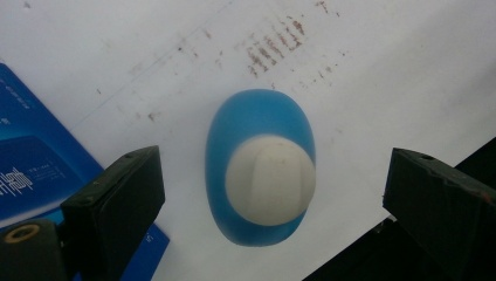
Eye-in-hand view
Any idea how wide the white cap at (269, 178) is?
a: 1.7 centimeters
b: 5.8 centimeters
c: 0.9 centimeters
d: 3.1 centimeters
d
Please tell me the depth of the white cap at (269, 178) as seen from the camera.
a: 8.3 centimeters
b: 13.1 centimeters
a
